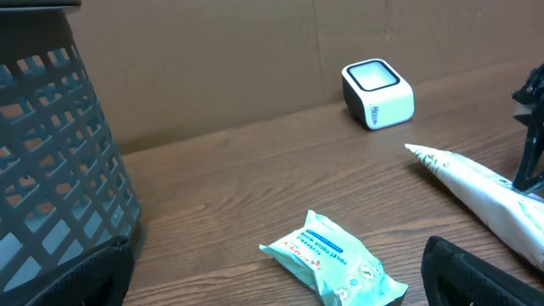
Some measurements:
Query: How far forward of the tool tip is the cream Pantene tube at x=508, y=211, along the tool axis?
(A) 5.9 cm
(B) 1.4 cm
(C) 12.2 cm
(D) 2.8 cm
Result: C
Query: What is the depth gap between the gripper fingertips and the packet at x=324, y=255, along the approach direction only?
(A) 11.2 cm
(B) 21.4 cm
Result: A
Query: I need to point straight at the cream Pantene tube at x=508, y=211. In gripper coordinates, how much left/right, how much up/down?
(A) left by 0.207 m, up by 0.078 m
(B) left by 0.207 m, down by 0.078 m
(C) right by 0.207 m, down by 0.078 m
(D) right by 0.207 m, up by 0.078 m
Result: C
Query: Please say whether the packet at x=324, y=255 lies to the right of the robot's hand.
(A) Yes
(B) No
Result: A
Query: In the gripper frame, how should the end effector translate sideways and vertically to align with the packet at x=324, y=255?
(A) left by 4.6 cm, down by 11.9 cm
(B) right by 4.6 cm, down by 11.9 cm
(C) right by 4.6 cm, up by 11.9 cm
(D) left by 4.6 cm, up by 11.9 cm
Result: B
